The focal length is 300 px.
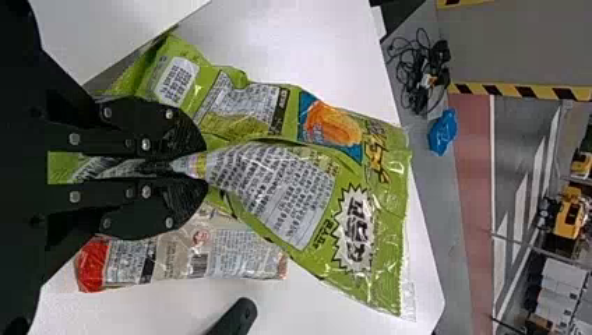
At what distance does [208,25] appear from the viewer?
0.967 ft

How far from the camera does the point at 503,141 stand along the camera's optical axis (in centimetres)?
362.9

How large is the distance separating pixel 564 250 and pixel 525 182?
311.9 cm

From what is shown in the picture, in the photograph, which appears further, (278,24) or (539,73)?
(539,73)

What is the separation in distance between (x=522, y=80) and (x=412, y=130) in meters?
0.69

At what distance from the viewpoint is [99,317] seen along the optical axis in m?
0.28

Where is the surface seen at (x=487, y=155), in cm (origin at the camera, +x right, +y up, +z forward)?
(207.2, 11.7, 333.5)

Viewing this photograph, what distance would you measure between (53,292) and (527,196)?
6531 mm

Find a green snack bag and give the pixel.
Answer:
(279, 189)

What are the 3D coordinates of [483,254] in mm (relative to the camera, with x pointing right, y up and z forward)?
(2515, -1220, 4137)

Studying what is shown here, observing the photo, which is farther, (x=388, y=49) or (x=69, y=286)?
(x=388, y=49)

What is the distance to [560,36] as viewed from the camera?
159.0 cm

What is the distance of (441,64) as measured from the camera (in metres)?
2.00

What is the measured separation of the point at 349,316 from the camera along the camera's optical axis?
1.890 ft

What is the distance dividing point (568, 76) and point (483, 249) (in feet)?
10.12

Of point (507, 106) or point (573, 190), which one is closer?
point (507, 106)

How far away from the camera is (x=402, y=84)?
5.950 ft

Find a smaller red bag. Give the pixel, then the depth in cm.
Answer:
[217, 251], 29.2 cm

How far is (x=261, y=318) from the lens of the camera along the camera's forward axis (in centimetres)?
42.4
